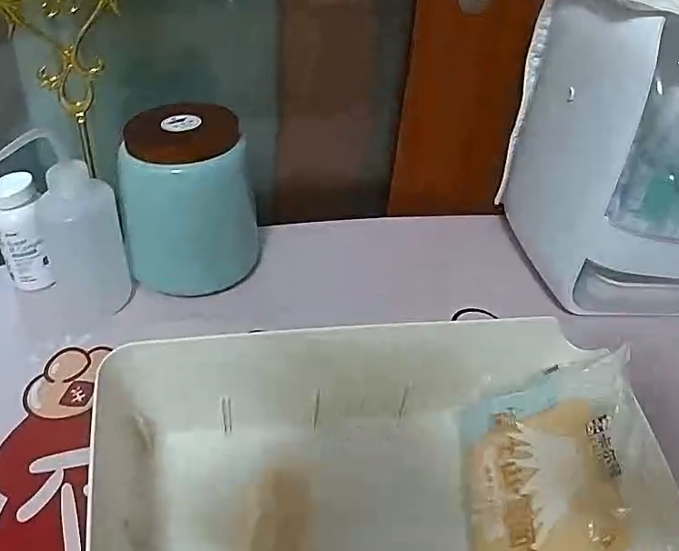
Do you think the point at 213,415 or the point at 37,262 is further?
the point at 37,262

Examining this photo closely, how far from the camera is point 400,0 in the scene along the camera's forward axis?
468mm

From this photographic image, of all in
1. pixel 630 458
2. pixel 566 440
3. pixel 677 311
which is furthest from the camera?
pixel 677 311

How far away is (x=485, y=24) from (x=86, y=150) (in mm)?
382

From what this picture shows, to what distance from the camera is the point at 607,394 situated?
0.33m

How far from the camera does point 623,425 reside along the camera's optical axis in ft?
1.02

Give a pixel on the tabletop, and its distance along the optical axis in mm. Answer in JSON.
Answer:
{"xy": [339, 265], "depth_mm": 504}

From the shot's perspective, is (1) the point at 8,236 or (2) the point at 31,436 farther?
(1) the point at 8,236

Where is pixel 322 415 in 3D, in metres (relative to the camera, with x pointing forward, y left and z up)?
(0.358, 0.010, -0.091)

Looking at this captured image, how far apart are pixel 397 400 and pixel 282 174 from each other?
29.0 centimetres

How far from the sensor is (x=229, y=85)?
48.8 centimetres

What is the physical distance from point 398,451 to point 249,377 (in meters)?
0.11

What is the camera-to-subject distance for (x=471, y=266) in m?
0.53

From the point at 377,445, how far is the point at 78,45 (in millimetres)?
393

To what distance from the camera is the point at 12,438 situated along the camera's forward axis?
328 millimetres

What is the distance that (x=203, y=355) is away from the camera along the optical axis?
1.004 feet

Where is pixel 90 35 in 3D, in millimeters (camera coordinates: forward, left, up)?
(405, 190, 212)

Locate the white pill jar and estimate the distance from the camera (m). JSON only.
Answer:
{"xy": [21, 232], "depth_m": 0.400}

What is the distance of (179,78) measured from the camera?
1.525 feet
